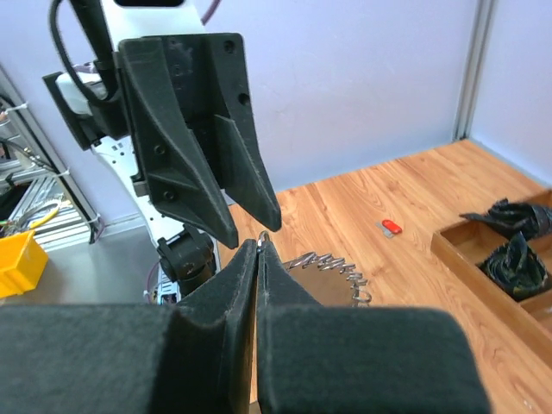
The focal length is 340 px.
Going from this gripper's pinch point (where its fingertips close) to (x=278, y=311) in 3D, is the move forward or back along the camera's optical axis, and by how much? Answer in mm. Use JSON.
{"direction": "back", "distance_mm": 116}

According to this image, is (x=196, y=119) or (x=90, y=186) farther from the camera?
(x=90, y=186)

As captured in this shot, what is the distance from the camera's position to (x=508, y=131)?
797 millimetres

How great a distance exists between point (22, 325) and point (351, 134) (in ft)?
2.944

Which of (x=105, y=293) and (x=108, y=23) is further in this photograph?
(x=105, y=293)

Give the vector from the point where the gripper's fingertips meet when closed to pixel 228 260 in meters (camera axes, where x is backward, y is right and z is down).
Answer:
(-0.556, -0.088, 0.096)

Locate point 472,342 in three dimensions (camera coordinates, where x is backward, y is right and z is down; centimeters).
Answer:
(-48.6, 29.1, 20.2)

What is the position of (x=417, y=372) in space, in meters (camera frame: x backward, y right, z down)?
(-0.030, 0.013, 0.015)

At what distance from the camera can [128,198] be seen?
83.7 cm

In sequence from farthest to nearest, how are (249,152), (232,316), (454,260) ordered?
1. (454,260)
2. (249,152)
3. (232,316)

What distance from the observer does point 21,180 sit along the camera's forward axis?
113.9cm

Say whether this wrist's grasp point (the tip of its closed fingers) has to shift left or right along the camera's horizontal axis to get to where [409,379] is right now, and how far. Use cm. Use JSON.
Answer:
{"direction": "right", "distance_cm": 1.8}

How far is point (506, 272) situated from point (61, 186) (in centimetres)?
88.0

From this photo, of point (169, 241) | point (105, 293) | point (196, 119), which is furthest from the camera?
point (105, 293)

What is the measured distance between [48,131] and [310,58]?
0.584 metres

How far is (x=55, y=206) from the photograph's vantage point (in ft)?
3.197

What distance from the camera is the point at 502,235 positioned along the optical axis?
562 mm

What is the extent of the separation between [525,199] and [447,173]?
195 millimetres

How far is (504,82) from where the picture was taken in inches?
30.38

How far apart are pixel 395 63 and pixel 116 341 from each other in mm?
896

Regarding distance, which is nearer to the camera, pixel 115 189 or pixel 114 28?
pixel 114 28

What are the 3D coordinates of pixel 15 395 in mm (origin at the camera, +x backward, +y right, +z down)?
(-28, -22, 16)

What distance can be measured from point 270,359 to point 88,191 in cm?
88.6

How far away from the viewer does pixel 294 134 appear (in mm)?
844

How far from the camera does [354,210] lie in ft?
2.472

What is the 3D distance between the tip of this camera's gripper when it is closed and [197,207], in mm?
59

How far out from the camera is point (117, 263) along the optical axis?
29.41 inches
